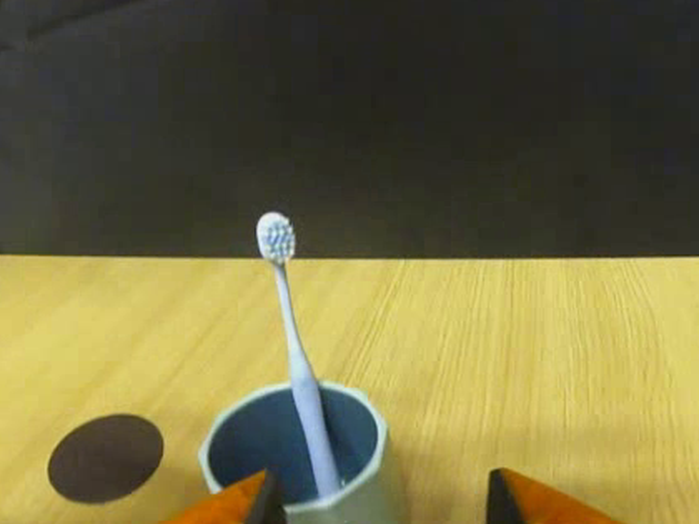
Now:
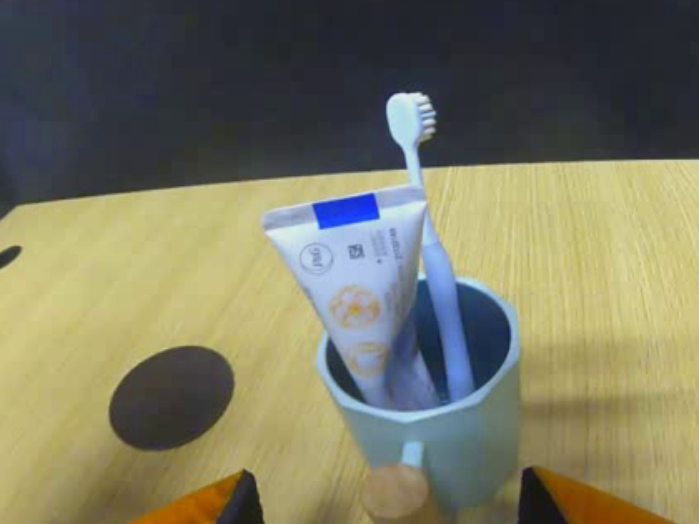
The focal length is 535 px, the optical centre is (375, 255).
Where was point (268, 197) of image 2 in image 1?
[226, 275]
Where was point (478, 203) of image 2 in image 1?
[420, 299]
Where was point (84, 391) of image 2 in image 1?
[28, 446]
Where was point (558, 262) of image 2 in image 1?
[487, 360]
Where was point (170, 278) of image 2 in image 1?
[123, 346]
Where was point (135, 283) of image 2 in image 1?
[91, 347]
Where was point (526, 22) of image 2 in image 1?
[475, 116]
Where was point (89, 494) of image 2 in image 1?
out of view
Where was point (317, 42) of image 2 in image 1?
[274, 128]
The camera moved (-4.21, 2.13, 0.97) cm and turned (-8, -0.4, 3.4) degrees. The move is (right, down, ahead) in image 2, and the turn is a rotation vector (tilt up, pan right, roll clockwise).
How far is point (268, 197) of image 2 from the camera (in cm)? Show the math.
In image 1: (226, 275)
Lens distortion: too large to triangulate
Estimated depth ≈ 51.4 cm
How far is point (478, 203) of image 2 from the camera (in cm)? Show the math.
In image 1: (420, 299)
Lens distortion: too large to triangulate
Estimated depth ≈ 42.3 cm
